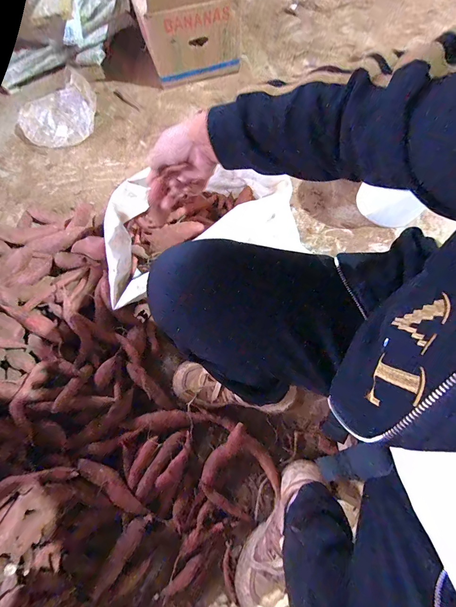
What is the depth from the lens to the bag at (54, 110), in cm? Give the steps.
Edge pixels: (26, 139), (91, 86)
Physical size parallel to the image plane ≈ 27.1 cm
Size in the image = √((91 − 26)² + (139 − 86)²) = 84 px
Focal length ≈ 300 px
Distance from the camera = focal length × physical size ÷ size in the image = 300 × 27.1 ÷ 84 = 96.8 cm
